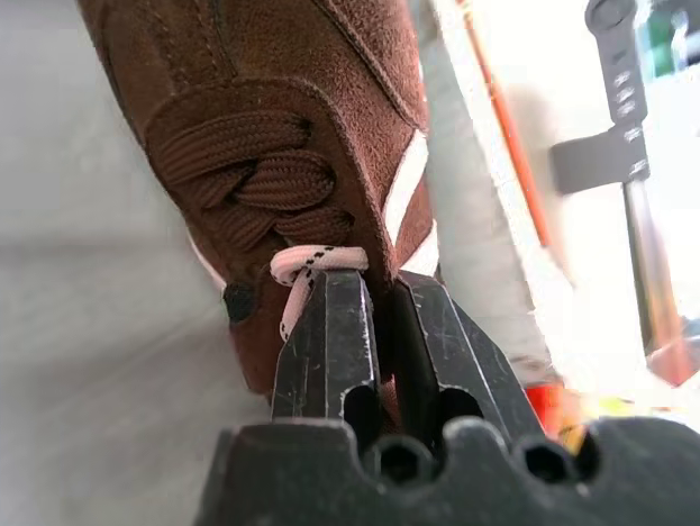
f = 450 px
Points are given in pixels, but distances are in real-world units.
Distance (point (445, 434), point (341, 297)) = 3.0 centimeters
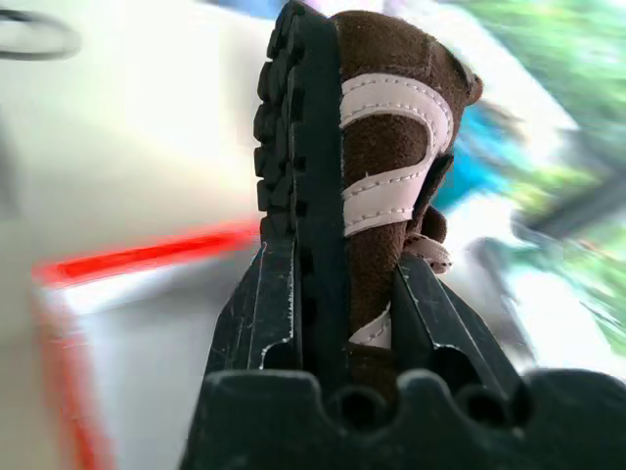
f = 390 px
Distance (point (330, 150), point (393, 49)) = 2.8 centimeters
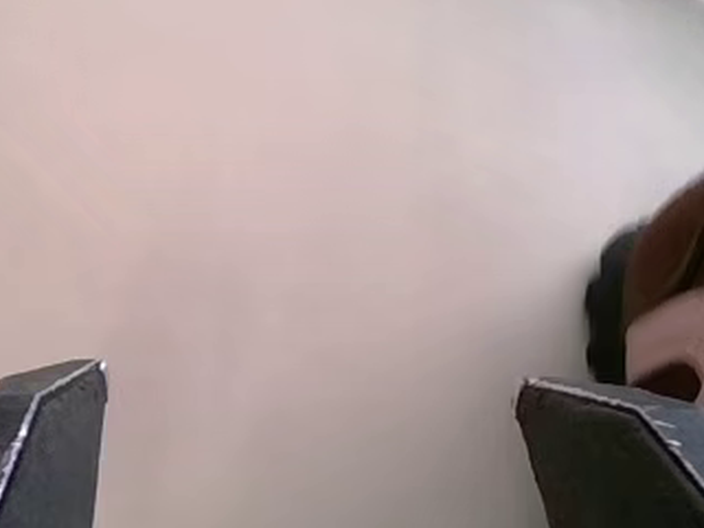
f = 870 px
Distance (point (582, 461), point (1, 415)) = 5.7 centimeters
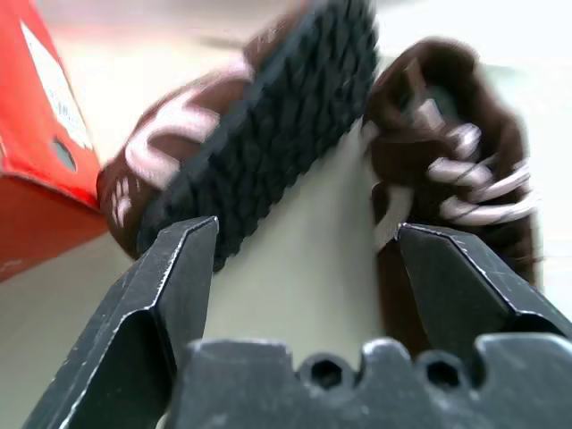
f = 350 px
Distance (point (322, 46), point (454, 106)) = 6.3 centimeters
